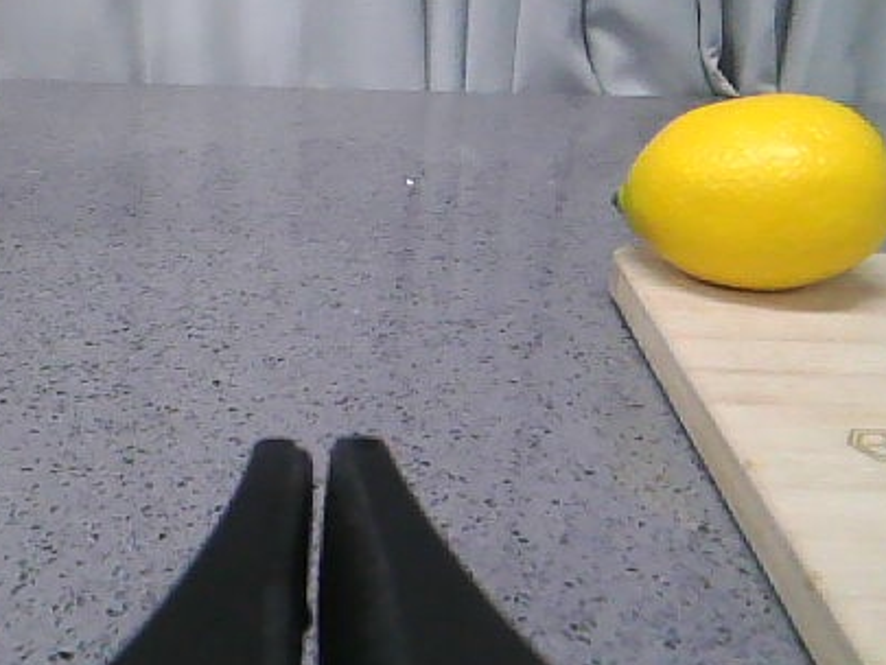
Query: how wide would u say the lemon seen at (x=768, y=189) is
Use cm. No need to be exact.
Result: About 8 cm across.
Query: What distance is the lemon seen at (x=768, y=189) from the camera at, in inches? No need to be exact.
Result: Estimated at 14 in.
